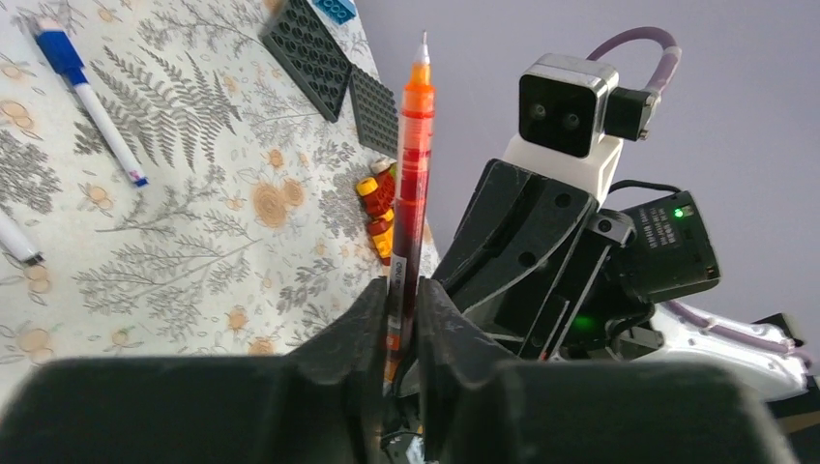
Sideways move to line up with the blue-capped pen at x=52, y=38, please.
A. 22.0 centimeters to the right
B. 22.0 centimeters to the left
Answer: B
Sideways move to line up with the white pen at x=15, y=241, please.
A. 20.7 centimeters to the right
B. 20.7 centimeters to the left
Answer: B
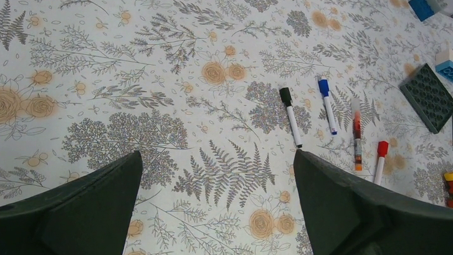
Sideways move to line up with the black cap at x=283, y=91, please.
A. 10.7 centimeters to the right
B. 10.7 centimeters to the left
Answer: A
Sideways move to line up with the white pen at x=322, y=83, please.
A. 18.8 centimeters to the left
B. 18.8 centimeters to the right
Answer: B
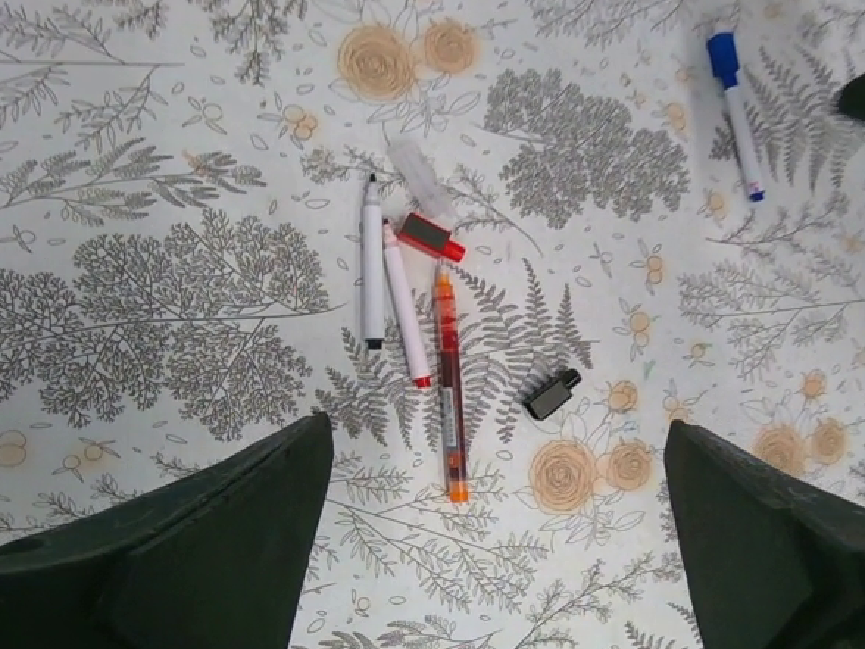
Sideways move to line up with the red pen at x=445, y=295, please.
A. 2.9 centimeters to the right
B. 2.9 centimeters to the left
Answer: B
Sideways move to line up with the small blue pen cap at x=721, y=47, please.
A. 13.3 centimeters to the right
B. 13.3 centimeters to the left
Answer: A
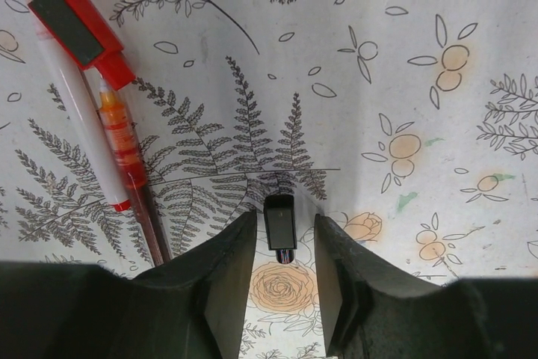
Sideways move to line up with the white pen at x=62, y=66, please.
A. 7.8 centimeters to the left
B. 7.8 centimeters to the right
Answer: A
